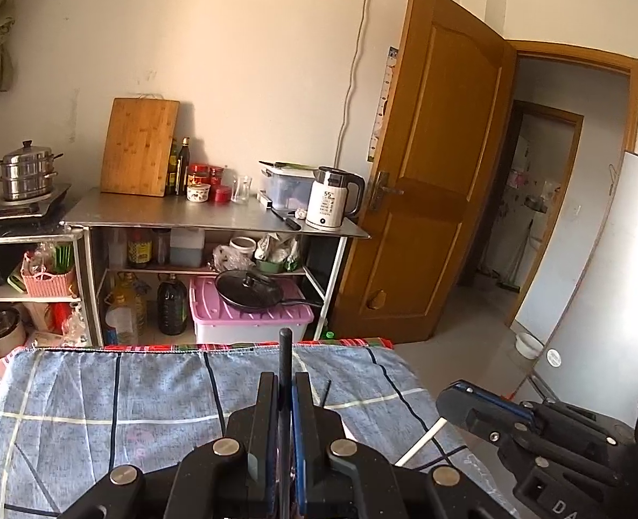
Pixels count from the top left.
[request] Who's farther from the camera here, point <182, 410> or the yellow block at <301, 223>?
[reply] not in this picture
[request] What is the distance between the camera and the blue checked cloth at <103, 404>?
[reply] 1.3 feet
[request] In this image, is the steel kitchen rack at <216, 215> over 2.9 feet away from the camera?
[reply] yes
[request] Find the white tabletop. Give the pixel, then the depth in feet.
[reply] not visible
[request] I'd like the distance from the camera to the kettle at <331, 199>.
[reply] 4.2 feet
[request] Find the depth of point <436, 190>.
[reply] 5.2 feet
